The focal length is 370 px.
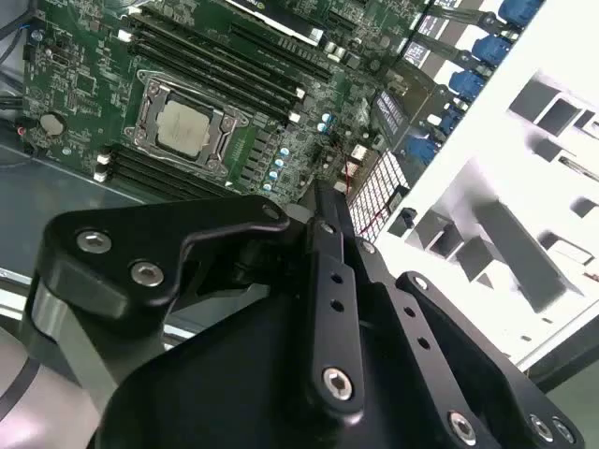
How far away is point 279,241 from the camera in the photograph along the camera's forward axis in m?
0.116

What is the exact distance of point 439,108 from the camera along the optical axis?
21.7 cm

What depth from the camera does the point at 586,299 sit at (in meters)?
0.459

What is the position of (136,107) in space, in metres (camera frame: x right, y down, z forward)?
(-0.146, -0.104, 0.333)

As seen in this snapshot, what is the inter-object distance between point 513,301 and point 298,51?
39.9 centimetres

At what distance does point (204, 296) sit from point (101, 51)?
0.973ft

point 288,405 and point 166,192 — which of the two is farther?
point 166,192

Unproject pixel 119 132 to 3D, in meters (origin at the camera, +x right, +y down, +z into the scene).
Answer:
(-0.168, -0.084, 0.347)

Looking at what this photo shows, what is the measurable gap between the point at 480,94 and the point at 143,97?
0.895 ft

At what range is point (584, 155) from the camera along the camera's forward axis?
13.91 inches

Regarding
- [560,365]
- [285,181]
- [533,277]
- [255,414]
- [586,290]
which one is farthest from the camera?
[560,365]

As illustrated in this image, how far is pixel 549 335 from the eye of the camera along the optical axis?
0.496 meters

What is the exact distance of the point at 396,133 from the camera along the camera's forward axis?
9.44 inches

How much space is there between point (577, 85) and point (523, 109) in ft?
0.193

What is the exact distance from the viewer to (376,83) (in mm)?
316

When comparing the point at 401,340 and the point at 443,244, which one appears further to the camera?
the point at 443,244

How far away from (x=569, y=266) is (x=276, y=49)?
0.402m

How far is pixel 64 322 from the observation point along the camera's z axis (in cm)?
7.4

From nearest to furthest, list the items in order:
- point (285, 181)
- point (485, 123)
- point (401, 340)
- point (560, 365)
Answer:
point (401, 340) < point (485, 123) < point (285, 181) < point (560, 365)

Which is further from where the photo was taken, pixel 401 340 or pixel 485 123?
pixel 485 123

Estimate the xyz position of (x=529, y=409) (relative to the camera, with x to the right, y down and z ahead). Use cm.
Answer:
(5.3, 4.3, 8.4)

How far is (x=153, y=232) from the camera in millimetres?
85
